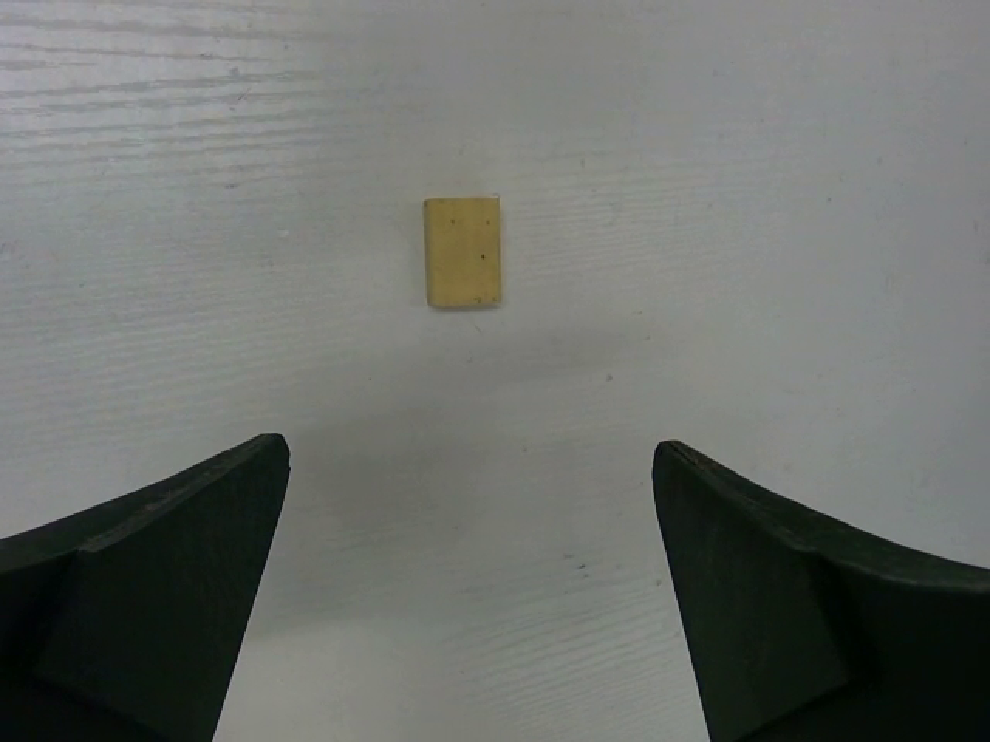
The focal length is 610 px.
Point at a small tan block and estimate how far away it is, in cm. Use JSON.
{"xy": [461, 224], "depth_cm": 18.1}
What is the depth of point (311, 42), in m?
0.17
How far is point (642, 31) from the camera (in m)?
0.20
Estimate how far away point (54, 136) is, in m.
0.16
